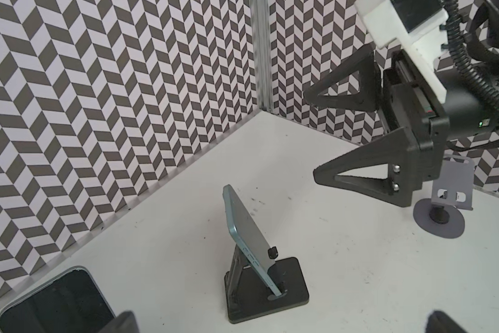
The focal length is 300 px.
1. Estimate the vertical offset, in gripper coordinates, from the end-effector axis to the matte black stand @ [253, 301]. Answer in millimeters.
Down 276 mm.
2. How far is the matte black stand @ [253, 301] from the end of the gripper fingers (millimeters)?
360 mm.
